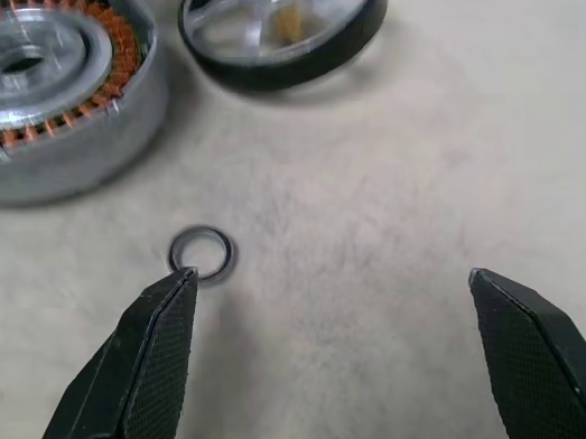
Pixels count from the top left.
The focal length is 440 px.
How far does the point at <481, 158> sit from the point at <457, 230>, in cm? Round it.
3
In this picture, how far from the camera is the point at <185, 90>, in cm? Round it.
17
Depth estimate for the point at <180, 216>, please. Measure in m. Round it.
0.14
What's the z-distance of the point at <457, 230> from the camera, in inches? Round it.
6
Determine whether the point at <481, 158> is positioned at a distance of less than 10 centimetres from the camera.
no
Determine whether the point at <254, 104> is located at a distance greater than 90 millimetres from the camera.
yes
